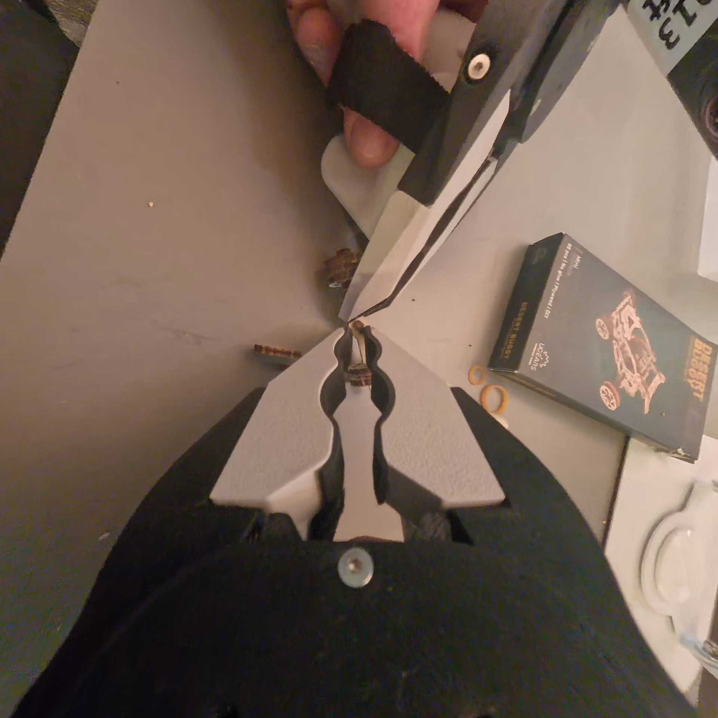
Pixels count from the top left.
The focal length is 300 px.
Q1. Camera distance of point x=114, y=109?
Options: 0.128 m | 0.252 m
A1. 0.128 m

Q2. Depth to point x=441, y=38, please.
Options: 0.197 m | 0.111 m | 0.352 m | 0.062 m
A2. 0.111 m

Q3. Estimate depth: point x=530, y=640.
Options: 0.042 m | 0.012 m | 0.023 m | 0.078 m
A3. 0.042 m

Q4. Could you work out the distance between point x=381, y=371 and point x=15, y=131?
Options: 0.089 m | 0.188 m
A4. 0.188 m

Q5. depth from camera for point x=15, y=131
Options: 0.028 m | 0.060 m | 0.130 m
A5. 0.130 m

